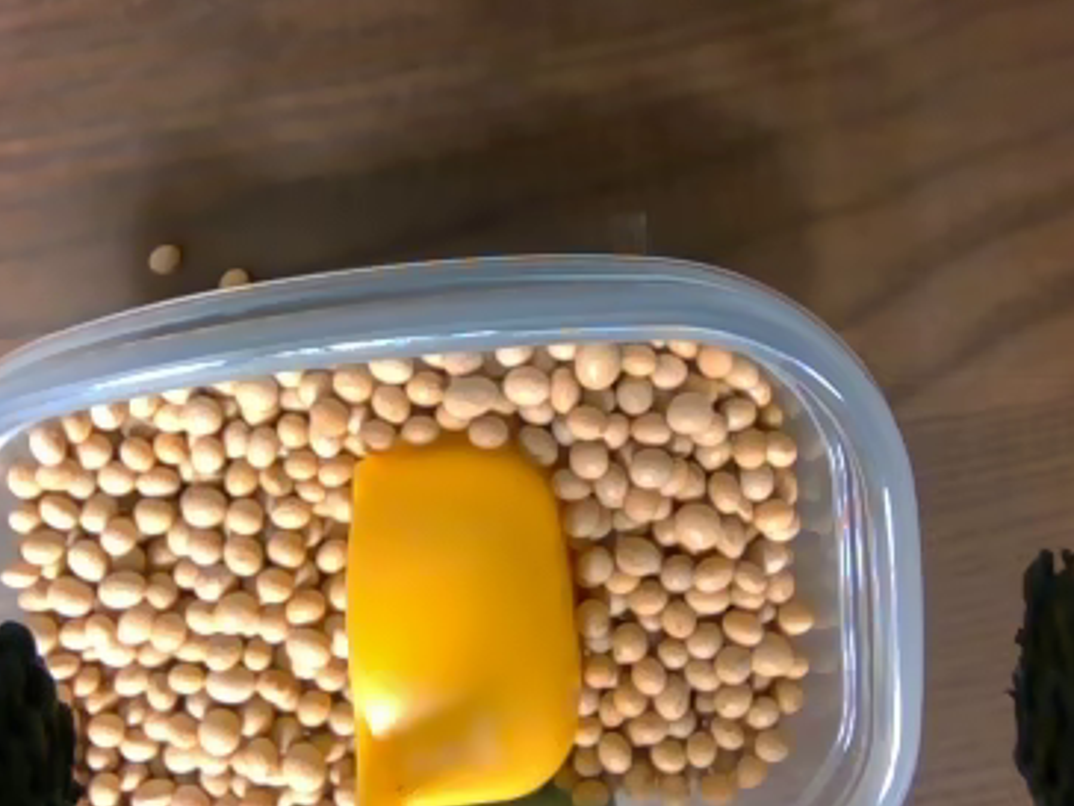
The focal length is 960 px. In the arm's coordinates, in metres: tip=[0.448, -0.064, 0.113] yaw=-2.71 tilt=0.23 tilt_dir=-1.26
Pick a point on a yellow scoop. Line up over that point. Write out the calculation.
Yellow scoop: pixel (464, 645)
Going straight down, the gripper lands at: (494, 485)
Error right in the image: about -0.005 m
Error up in the image: about -0.024 m
Image right, in the arm's axes = (cos(yaw), sin(yaw)) = (cos(-2.71), sin(-2.71)) = (-0.908, -0.418)
Image up, in the arm's axes = (-sin(yaw), cos(yaw)) = (0.418, -0.908)
Move = error right * image right + error up * image up = -0.005 * (-0.908, -0.418) + (-0.024) * (0.418, -0.908) = (-0.005, 0.024) m
New position = tip + move = (0.448, -0.064) + (-0.005, 0.024) = (0.443, -0.040) m
Distance to move = sqrt((-0.005)^2 + 0.024^2) = 0.025 m
Lined up to begin with (within 0.02 m)? 0.025 >= 0.02, so no
